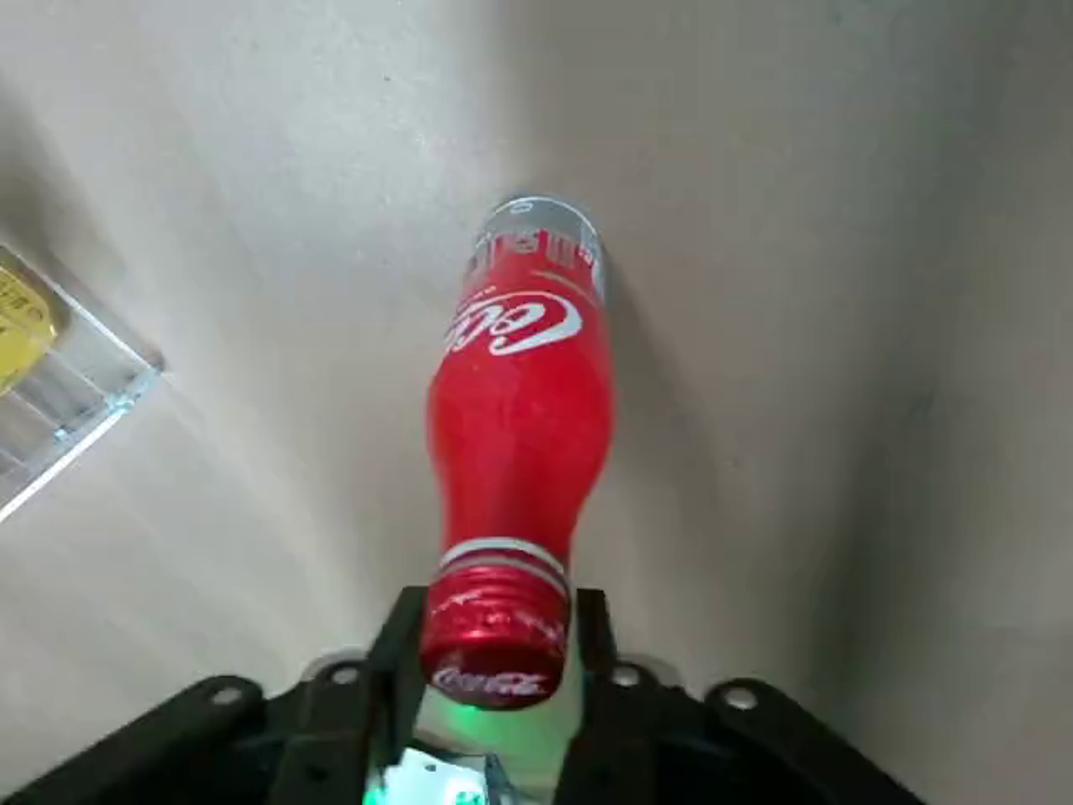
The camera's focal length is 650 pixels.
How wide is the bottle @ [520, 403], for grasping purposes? It measures about 4 cm.
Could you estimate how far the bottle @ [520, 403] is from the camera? About 15 cm from the camera.
